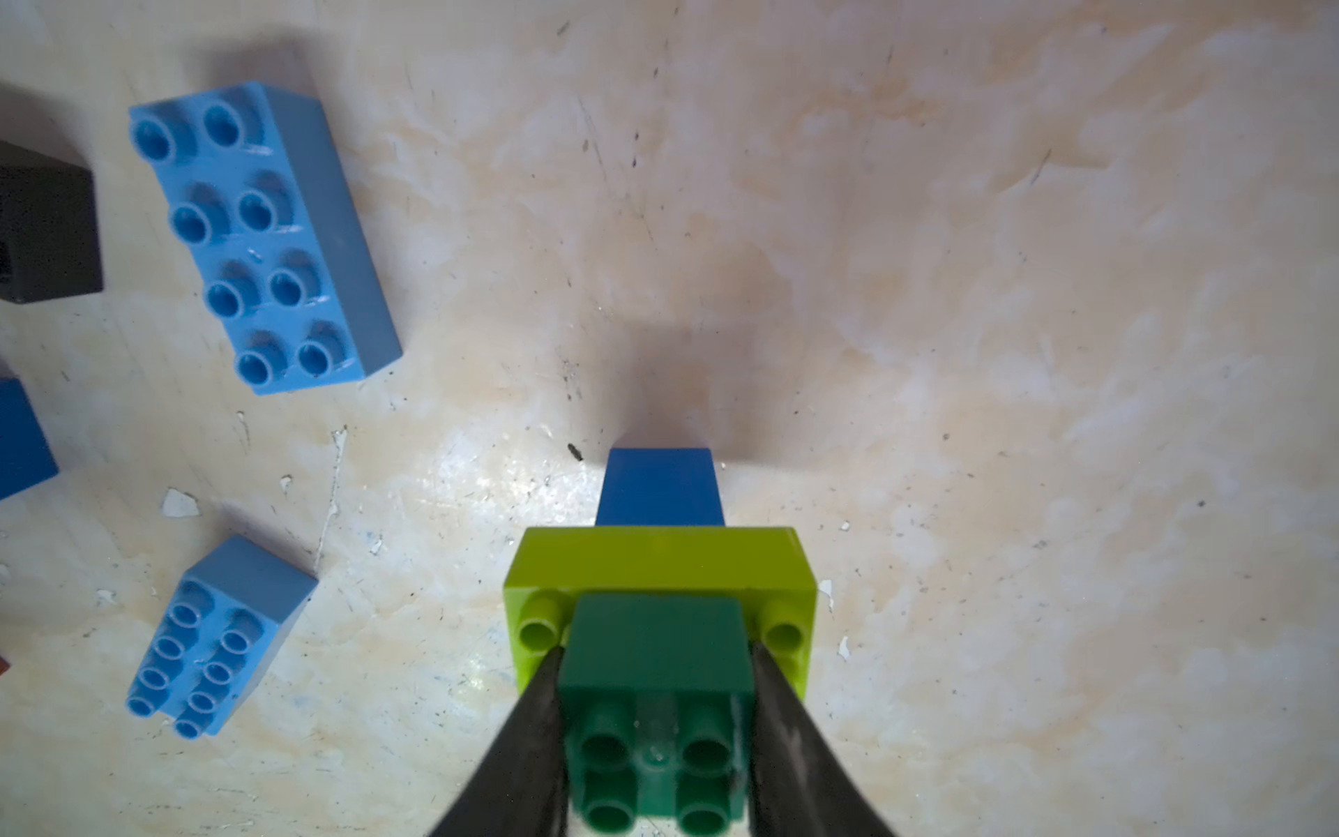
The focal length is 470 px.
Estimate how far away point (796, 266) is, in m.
0.130
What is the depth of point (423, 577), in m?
0.167
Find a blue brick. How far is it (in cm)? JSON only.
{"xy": [661, 485], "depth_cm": 13.0}
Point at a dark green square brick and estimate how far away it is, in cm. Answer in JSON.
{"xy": [656, 713], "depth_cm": 7.1}
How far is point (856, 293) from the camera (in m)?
0.132
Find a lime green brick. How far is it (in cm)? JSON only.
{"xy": [660, 562], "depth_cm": 8.9}
